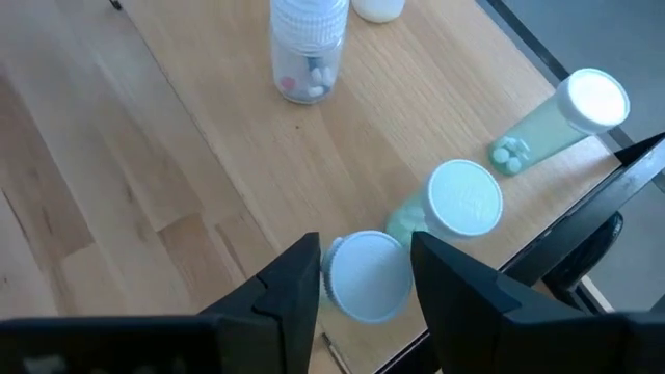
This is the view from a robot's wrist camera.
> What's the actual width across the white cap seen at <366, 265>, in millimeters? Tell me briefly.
Width-wise, the white cap seen at <366, 265> comes in at 26 millimetres.
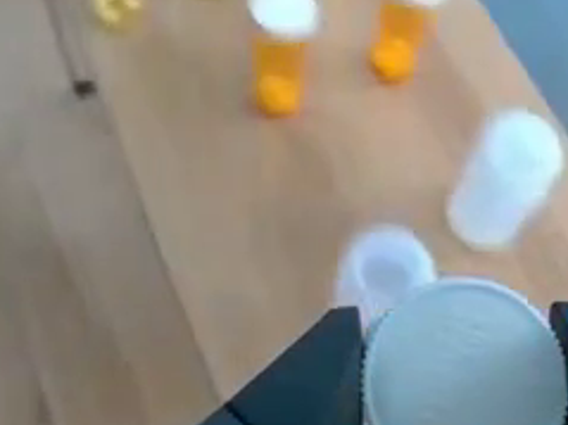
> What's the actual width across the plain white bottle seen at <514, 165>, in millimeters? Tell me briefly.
Width-wise, the plain white bottle seen at <514, 165> comes in at 35 millimetres.
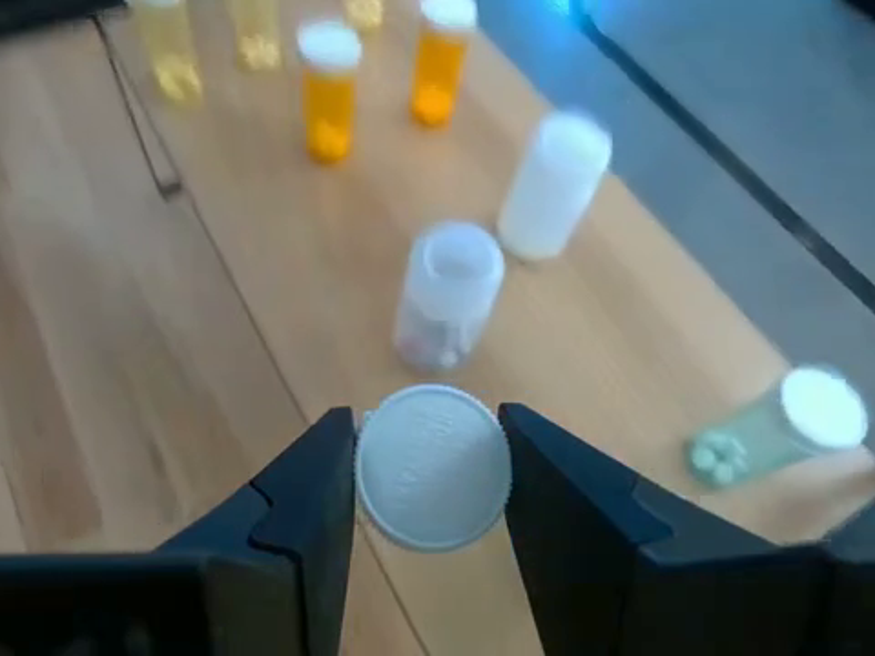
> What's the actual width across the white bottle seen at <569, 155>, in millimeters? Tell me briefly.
Width-wise, the white bottle seen at <569, 155> comes in at 32 millimetres.
